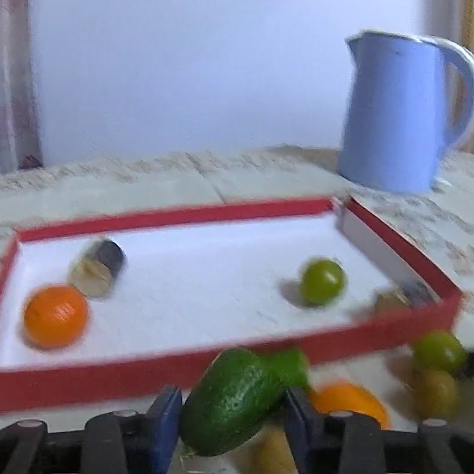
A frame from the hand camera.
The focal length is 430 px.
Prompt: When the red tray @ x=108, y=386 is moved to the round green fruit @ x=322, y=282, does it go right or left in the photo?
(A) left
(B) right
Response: B

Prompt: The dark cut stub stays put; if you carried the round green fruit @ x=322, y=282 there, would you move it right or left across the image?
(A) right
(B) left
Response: B

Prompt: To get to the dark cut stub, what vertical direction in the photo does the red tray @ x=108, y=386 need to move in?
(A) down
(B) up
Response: B

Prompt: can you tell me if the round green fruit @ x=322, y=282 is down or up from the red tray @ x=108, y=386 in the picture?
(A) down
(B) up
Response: B

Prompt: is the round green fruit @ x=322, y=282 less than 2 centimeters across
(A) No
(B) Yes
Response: A

